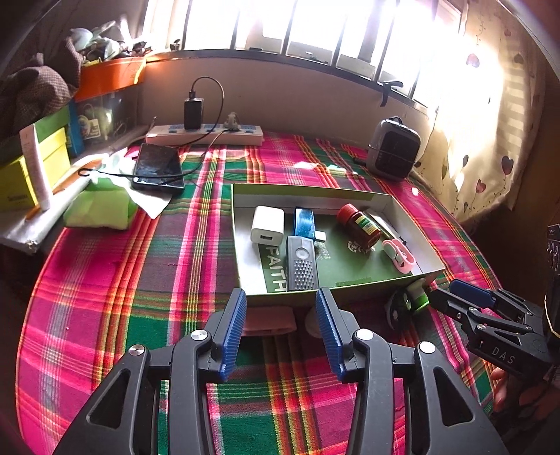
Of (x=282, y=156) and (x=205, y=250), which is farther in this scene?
(x=282, y=156)

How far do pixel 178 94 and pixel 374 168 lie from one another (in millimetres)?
544

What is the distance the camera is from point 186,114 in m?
0.36

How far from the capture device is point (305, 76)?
1.501 ft

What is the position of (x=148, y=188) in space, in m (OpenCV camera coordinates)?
(-0.165, -0.062, 0.233)

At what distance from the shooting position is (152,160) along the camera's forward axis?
279 mm

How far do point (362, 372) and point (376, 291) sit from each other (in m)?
0.14

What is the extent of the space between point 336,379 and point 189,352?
0.13 meters

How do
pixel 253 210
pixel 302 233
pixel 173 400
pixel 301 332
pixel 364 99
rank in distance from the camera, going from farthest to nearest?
1. pixel 364 99
2. pixel 253 210
3. pixel 302 233
4. pixel 301 332
5. pixel 173 400

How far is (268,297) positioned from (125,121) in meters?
0.59

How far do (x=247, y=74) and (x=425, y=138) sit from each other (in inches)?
22.92

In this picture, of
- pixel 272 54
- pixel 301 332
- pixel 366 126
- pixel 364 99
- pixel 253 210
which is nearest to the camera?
pixel 301 332

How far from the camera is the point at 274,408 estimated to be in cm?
11.8

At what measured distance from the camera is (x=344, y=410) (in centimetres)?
12.0

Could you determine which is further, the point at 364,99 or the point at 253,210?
the point at 364,99

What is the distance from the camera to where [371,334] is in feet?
0.24

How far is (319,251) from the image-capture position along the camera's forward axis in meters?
0.23

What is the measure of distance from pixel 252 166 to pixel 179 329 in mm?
275

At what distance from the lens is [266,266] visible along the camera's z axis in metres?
0.21

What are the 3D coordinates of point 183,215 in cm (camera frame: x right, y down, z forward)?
(-11.2, -2.6, 23.6)

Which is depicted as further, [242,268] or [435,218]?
[435,218]

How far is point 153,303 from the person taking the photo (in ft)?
0.51

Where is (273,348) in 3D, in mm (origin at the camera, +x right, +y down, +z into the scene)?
(-5, 86, 153)
